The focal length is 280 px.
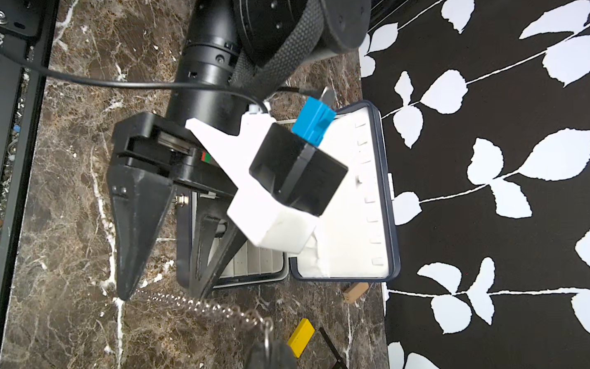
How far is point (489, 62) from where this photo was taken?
633 mm

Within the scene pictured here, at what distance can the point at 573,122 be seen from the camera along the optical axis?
523mm

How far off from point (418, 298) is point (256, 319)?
40.0 centimetres

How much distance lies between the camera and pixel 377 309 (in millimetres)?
683

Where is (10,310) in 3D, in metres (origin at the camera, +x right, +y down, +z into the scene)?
(-0.310, 0.127, 0.265)

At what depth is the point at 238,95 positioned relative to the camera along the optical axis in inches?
6.61

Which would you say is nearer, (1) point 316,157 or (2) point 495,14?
(1) point 316,157

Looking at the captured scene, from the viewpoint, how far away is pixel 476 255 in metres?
0.59

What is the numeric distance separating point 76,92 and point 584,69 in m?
0.80

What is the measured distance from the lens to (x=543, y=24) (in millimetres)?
577

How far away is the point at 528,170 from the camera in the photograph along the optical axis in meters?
0.56

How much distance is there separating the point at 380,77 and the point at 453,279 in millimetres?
525

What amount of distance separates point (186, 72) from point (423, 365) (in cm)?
72.5

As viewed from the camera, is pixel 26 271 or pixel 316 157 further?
pixel 26 271

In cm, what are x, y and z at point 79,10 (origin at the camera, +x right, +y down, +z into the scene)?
(-31.5, -23.5, 38.1)

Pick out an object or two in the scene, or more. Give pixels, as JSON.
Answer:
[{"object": "jewelry chain", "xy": [200, 305]}, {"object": "open jewelry box", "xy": [394, 242]}]

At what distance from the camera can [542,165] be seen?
0.54 m

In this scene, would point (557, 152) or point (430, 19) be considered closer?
point (557, 152)
